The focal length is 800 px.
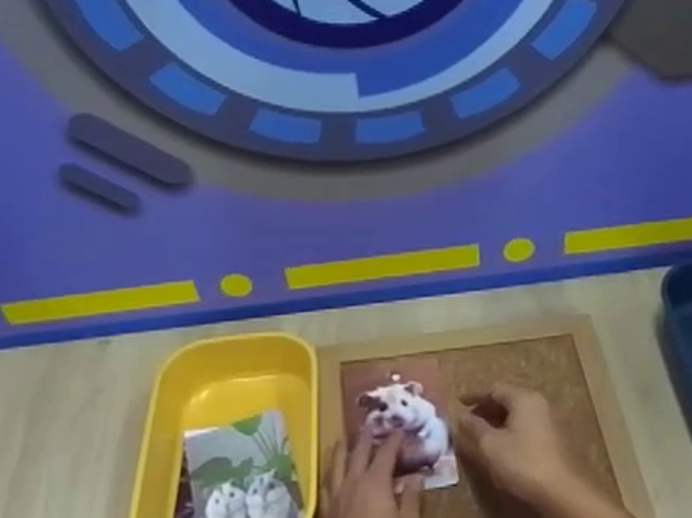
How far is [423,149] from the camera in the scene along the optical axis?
796mm

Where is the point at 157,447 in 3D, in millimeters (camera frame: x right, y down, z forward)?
(-180, 182, 783)

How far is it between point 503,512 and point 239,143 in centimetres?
42.7

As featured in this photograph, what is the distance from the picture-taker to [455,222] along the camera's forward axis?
866 mm

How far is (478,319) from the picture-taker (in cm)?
88.3

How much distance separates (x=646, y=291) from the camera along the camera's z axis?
34.63 inches

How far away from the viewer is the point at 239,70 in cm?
73.1

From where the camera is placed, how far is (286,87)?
0.74 metres

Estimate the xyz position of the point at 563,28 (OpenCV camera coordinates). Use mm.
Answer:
(195, -208, 705)

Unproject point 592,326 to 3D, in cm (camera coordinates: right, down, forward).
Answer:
(26.8, 7.4, 84.9)

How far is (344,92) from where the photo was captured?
29.44 inches

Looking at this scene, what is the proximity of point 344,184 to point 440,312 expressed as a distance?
0.19m

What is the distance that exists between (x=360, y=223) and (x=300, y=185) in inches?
3.22

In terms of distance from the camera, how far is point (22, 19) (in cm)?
68.5

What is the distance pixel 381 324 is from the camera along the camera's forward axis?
2.964 ft
